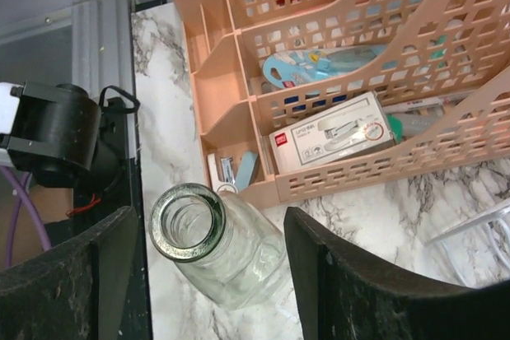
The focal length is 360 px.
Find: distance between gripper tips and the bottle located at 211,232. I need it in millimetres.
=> 21
